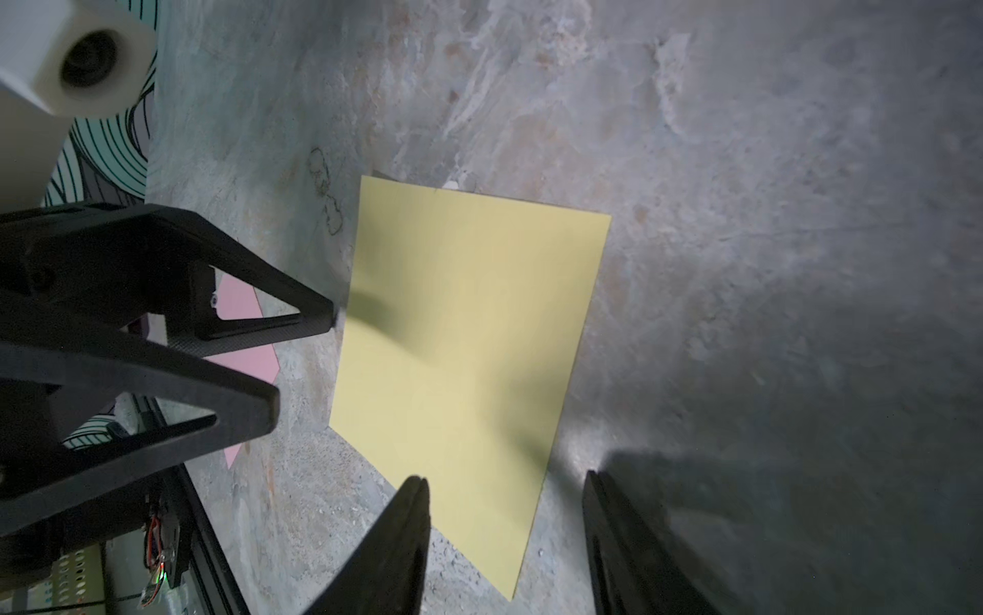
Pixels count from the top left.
Is the yellow paper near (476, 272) within 24 millimeters of the gripper's line of approach? Return a boolean. Answer: False
Find the distance between the yellow paper and the camera. (Unit: millimetres) Tell me briefly. Answer: 120 millimeters or so.
